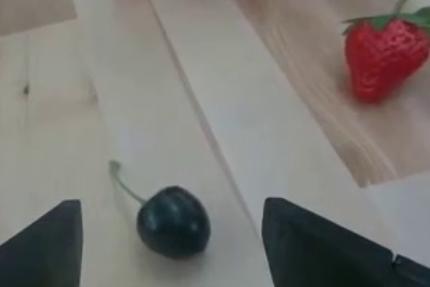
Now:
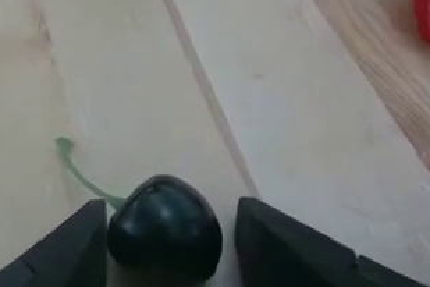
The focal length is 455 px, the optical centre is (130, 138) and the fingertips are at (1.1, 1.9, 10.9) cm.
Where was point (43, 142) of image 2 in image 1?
[96, 168]
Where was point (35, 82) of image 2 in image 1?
[89, 128]
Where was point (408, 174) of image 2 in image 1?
[344, 187]
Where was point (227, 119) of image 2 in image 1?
[221, 150]
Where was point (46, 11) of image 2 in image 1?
[94, 80]
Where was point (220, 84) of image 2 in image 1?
[217, 128]
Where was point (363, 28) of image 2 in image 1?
[317, 90]
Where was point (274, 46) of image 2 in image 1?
[256, 103]
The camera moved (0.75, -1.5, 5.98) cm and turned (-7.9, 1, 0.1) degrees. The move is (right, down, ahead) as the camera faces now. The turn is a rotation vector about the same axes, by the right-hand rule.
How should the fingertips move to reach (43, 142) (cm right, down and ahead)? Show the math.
In image 1: (96, 168)
Lens distortion: small
Without the rotation = (96, 168) rotated by (7.9, -1, -0.1) degrees = (88, 105)
Disparity in x = 88 - 43 = 45 px
Pixels from centre = 88 - 130 = -42 px
Depth = (focal length * move right - pixels from centre * move ahead) / disparity = (455 * 0.75 - (-42) * 5.98) / 45 = (341.25 - (-251.16)) / 45 = 592.41 / 45 = 13.2 cm
Right of the camera = (x - centre x) * depth / focal length = (43 - 130) * 13.2 / 455 = -2.5 cm
Down from the camera = (y - centre y) * depth / focal length = (142 - 138) * 13.2 / 455 = 0.1 cm
From the fingertips = (right, down, depth) - fingertips = (-2.5, 0.1, 13.2) - (1.1, 1.9, 10.9) = (-3.6, -1.8, 2.3) cm
Between the fingers? no
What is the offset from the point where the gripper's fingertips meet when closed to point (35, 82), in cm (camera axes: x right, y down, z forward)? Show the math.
In image 1: (89, 128)
Lens distortion: small
Without the rotation = (89, 128) rotated by (7.9, -1, -0.1) degrees = (80, 65)
Disparity in x = 80 - 35 = 45 px
Pixels from centre = 80 - 130 = -50 px
Depth = (focal length * move right - pixels from centre * move ahead) / disparity = (455 * 0.75 - (-50) * 5.98) / 45 = (341.25 - (-299)) / 45 = 640.25 / 45 = 14.2 cm
Right of the camera = (x - centre x) * depth / focal length = (35 - 130) * 14.2 / 455 = -3.0 cm
Down from the camera = (y - centre y) * depth / focal length = (82 - 138) * 14.2 / 455 = -1.7 cm
From the fingertips = (right, down, depth) - fingertips = (-3.0, -1.7, 14.2) - (1.1, 1.9, 10.9) = (-4.1, -3.6, 3.3) cm
Between the fingers? no
